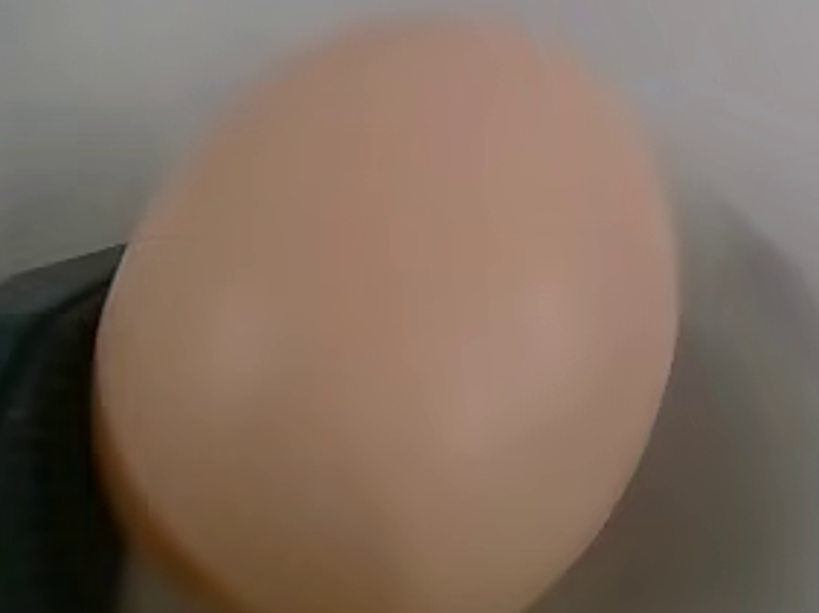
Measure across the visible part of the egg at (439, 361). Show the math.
Physical size ≈ 4.0 cm
Edge pixels: (155, 195), (632, 473)
Size in pixels = √((632 − 155)² + (473 − 195)²) = 552 px
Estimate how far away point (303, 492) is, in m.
0.071
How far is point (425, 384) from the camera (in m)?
0.072
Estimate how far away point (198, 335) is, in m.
0.074
